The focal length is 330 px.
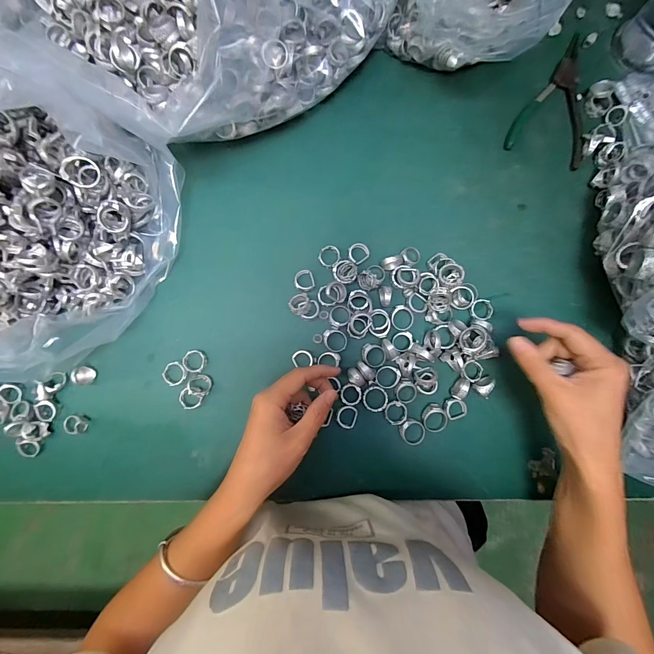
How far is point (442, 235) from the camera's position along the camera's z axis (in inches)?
15.09

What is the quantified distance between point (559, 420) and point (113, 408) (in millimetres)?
425

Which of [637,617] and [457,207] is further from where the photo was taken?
[457,207]

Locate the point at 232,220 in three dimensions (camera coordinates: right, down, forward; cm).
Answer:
(-11.1, -12.5, 38.6)

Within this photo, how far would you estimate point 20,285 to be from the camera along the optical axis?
31.5 centimetres

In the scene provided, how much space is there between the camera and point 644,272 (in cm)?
28.9

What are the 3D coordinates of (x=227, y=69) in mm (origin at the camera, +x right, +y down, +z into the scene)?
(-100, -258, 328)

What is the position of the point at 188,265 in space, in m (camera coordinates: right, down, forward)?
(-0.159, -0.070, 0.375)

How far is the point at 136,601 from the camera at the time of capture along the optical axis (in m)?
0.271

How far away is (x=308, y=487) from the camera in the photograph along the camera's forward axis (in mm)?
350

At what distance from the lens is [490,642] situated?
17.2 centimetres

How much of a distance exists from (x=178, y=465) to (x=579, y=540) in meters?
0.375

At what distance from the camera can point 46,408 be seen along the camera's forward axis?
34.3 centimetres

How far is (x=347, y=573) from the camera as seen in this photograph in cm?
20.2

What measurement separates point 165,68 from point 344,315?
0.995 ft

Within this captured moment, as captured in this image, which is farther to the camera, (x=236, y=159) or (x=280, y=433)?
(x=236, y=159)

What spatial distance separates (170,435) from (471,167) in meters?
0.454

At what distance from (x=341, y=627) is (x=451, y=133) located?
463mm

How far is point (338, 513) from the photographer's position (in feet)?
0.977

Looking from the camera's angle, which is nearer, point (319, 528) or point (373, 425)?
point (319, 528)

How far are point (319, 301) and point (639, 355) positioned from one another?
340 millimetres
